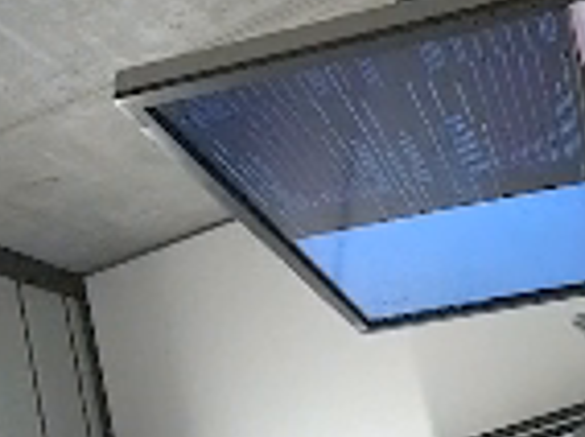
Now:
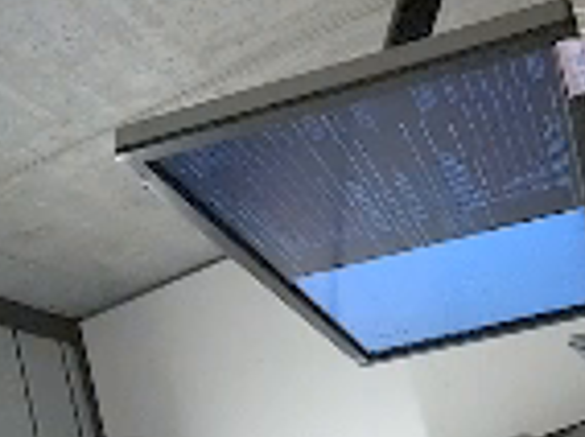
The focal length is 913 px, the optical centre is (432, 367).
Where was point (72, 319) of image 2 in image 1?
[77, 274]
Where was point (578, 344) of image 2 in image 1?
[583, 323]
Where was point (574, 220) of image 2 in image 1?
[582, 193]
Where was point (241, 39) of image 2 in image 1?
out of view
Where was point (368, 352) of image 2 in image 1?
[370, 320]
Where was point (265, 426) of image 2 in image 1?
[265, 393]
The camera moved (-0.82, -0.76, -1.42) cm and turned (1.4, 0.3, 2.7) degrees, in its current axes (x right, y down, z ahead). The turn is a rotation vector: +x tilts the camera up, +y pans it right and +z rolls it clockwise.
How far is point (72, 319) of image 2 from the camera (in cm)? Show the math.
In image 1: (77, 274)
Lens distortion: small, but non-square pixels can throw off triangulation
Depth ≈ 277.9 cm
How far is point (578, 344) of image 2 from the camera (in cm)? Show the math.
In image 1: (583, 323)
Lens distortion: small
With the camera's turn undone = (583, 323) rotated by (-1.4, -0.3, -2.7) degrees = (576, 338)
Disparity in y = 338 - 344 = -6 px, too small to triangulate
Depth ≈ 140.4 cm
